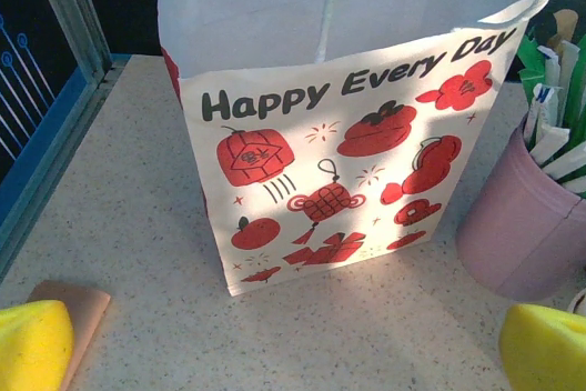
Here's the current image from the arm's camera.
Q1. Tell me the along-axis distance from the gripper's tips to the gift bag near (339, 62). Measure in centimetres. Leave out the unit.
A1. 14.6

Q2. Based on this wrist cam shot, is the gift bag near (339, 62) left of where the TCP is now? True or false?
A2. false

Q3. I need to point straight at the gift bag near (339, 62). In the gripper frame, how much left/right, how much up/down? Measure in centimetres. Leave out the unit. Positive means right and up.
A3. [2.6, 2.2]

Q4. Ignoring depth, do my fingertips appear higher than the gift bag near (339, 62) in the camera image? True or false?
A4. false

